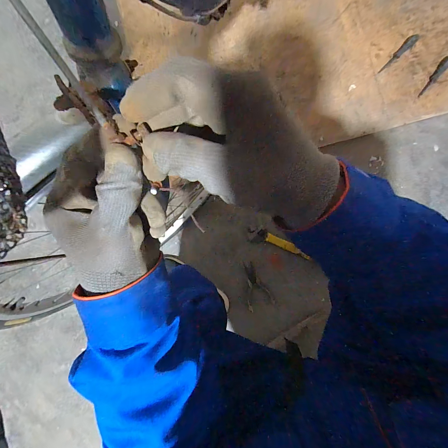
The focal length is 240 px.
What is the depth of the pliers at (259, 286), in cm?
77.8
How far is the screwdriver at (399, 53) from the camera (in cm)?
72.9
